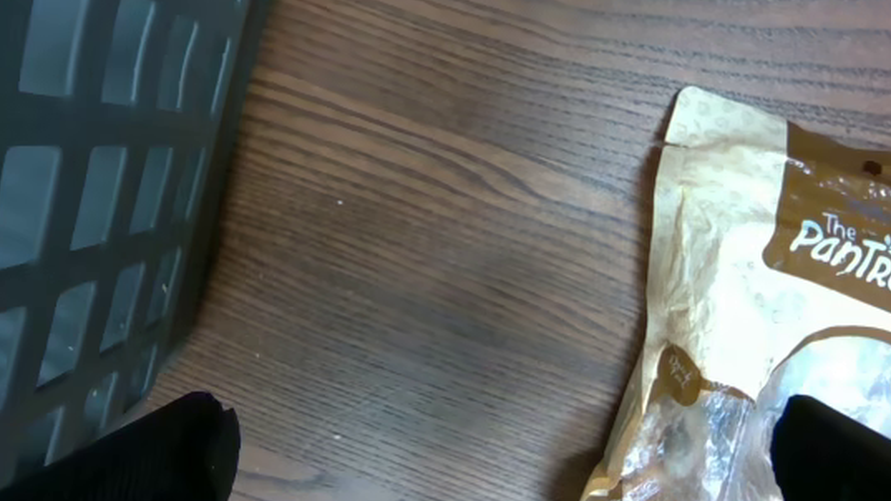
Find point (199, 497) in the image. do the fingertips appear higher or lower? Higher.
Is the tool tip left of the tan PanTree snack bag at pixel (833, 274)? Yes.
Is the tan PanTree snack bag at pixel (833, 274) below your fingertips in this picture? No.
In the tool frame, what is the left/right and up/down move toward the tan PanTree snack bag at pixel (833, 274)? Right by 12.7 cm; down by 2.6 cm.
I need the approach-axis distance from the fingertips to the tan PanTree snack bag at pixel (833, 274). Roughly 9.8 cm.
